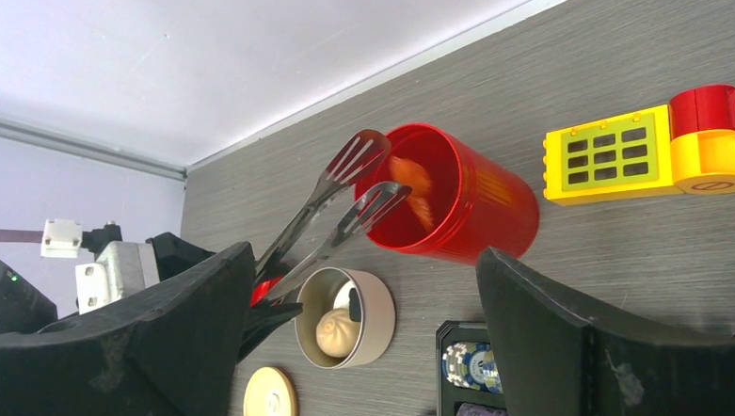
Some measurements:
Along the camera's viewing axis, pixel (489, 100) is 18 inches out.
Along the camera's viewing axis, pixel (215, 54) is 23 inches out.
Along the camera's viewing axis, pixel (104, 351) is 3 inches out.
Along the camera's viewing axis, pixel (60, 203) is 33 inches out.
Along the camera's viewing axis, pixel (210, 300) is 4 inches out.
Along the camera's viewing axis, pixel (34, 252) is 31 inches out.
